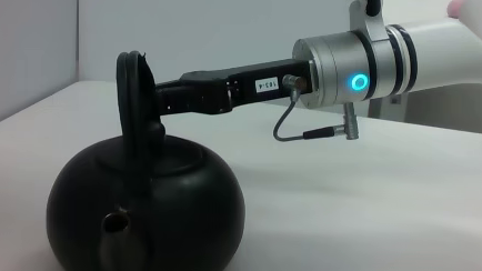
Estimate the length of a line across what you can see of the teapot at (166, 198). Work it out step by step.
True size ≈ 12.2 cm
Edge pixels: (78, 153), (241, 236)
Size in pixels = √((241 − 78)² + (236 − 153)²) = 183 px
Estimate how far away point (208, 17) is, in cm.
88.7
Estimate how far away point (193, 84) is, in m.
0.487
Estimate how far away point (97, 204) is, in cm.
41.1
